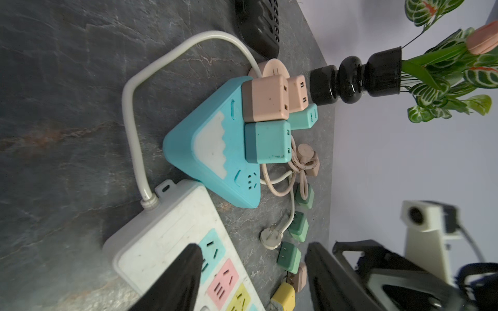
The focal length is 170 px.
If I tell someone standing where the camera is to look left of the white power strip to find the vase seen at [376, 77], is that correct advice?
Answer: no
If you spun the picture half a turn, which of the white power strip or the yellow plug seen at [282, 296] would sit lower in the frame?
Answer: the white power strip
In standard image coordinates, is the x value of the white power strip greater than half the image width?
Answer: no
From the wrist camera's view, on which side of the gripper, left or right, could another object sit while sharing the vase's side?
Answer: right
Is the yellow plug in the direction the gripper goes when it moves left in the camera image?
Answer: no
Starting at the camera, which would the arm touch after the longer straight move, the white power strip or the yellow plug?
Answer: the yellow plug
